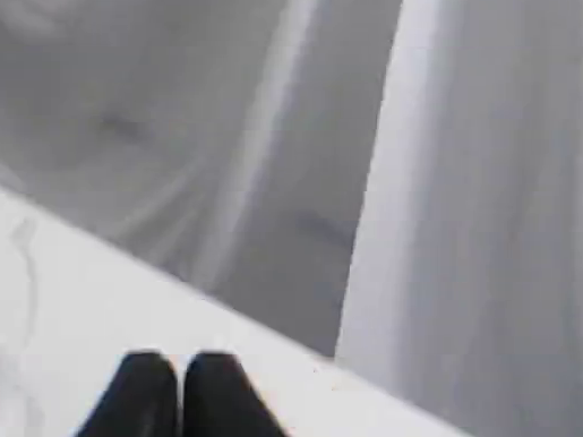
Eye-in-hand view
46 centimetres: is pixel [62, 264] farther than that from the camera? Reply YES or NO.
YES
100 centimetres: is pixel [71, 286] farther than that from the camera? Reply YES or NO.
NO
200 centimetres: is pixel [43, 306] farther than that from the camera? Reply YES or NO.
NO
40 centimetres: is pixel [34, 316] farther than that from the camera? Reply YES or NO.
YES
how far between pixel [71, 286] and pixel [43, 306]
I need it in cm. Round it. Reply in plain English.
The distance of pixel [71, 286] from pixel [43, 306] is about 3 centimetres.
